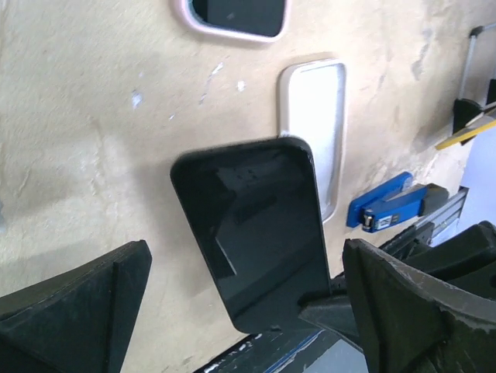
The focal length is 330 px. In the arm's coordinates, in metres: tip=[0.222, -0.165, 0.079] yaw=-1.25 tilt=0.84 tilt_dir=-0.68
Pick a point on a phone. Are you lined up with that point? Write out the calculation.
Phone: at (257, 210)
Where the gripper would land if lowered vertically: (199, 215)
Offset right in the picture ~ 0.021 m
Offset up in the picture ~ 0.004 m
Picture right, in the arm's axes = (cos(yaw), sin(yaw)) = (cos(-1.25), sin(-1.25)) = (0.315, -0.949)
Picture up, in the arm's axes = (-sin(yaw), cos(yaw)) = (0.949, 0.315)
Move = offset right * picture right + offset up * picture up = 0.021 * (0.315, -0.949) + 0.004 * (0.949, 0.315) = (0.010, -0.019) m
New position = tip + move = (0.222, -0.165) + (0.010, -0.019) = (0.232, -0.184) m
Length of the move = sqrt(0.010**2 + (-0.019)**2) = 0.021 m
Lined up (within 0.02 m)? 0.021 >= 0.02, so no
